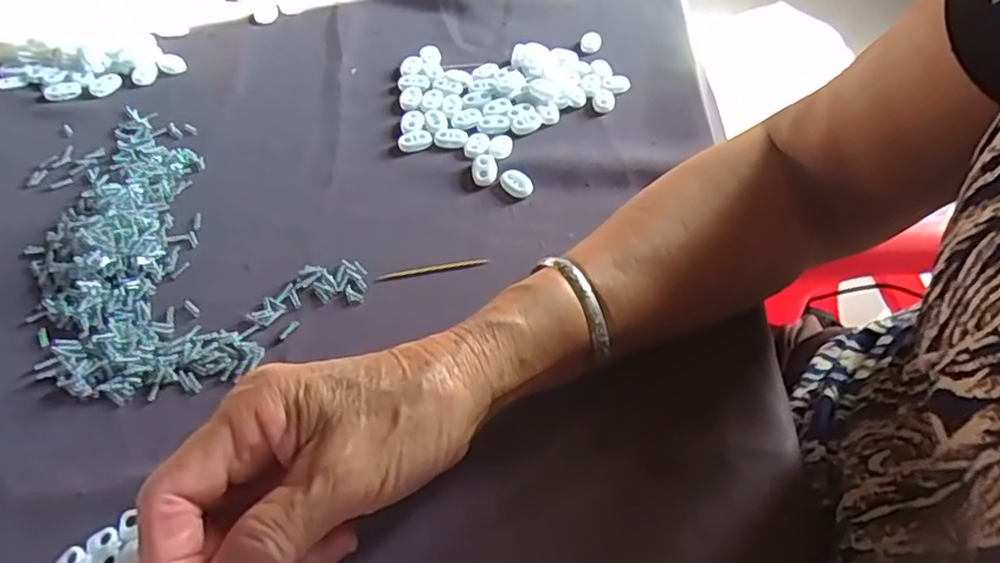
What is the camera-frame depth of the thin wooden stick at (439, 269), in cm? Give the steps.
Edge pixels: (375, 279), (489, 260)
Physical span parallel to the image plane: about 6.5 cm
Span in pixels = sqrt((489 - 375)^2 + (279 - 260)^2) = 116 px
Focal length: about 670 px
Distance = focal length * physical span / span in pixels = 670 * 6.5 / 116 = 37.5 cm
